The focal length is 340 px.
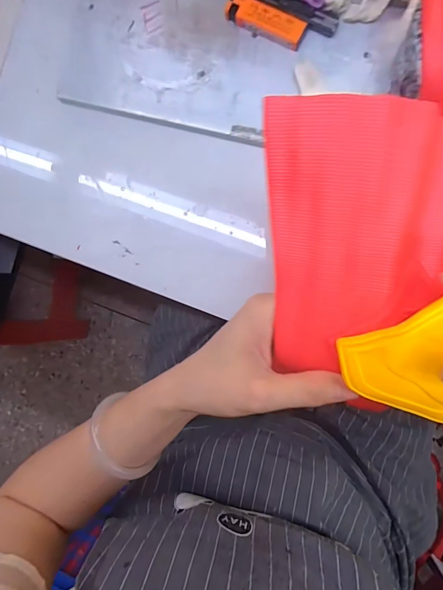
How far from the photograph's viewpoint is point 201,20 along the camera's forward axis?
34.8 cm

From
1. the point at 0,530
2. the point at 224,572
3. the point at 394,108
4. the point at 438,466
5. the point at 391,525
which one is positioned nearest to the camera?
the point at 394,108

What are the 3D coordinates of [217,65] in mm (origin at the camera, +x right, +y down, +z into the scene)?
(-4, -233, 347)

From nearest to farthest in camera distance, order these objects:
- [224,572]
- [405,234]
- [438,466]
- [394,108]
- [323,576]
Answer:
[394,108] < [405,234] < [224,572] < [323,576] < [438,466]

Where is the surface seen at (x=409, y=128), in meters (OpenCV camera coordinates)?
(0.090, -0.080, 0.166)

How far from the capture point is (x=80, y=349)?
48.32 inches

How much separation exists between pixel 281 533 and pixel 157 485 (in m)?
0.143

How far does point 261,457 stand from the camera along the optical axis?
352 millimetres

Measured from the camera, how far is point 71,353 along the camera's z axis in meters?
1.227

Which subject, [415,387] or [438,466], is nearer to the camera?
[415,387]

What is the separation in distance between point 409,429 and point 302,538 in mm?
201

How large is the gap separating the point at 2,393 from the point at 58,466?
4.136 ft

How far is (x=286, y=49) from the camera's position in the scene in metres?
0.337

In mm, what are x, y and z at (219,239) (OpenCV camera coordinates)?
(-3, -59, 364)

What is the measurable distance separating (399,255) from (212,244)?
210mm

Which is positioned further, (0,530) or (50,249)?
(50,249)

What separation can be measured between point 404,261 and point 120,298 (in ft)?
3.629

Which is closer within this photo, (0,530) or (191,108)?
(0,530)

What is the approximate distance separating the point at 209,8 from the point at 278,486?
47.9 centimetres

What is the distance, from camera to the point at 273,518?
0.930 feet

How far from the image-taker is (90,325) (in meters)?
1.204

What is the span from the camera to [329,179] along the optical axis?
172 millimetres

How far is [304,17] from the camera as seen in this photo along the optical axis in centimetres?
32.6
